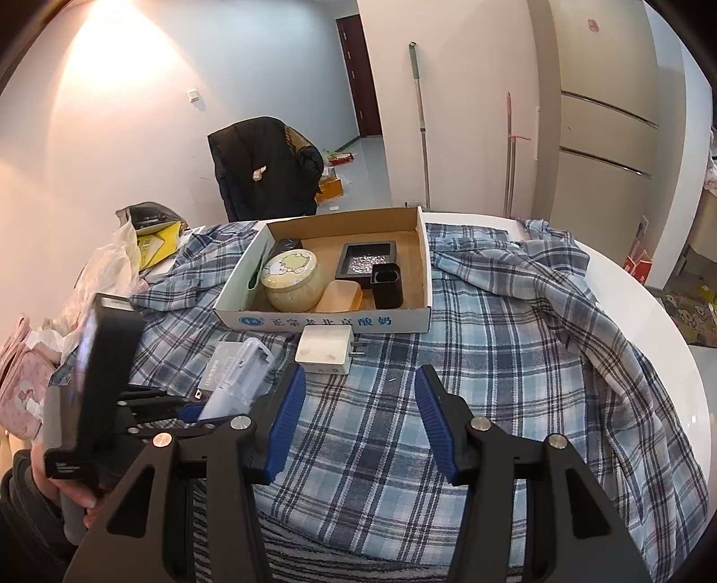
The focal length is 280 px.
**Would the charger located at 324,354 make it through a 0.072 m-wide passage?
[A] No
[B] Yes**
[B]

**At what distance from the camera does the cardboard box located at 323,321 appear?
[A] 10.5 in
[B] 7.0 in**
[A]

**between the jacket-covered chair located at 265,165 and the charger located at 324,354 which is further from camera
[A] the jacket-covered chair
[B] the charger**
[A]

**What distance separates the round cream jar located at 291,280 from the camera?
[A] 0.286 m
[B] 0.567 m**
[A]

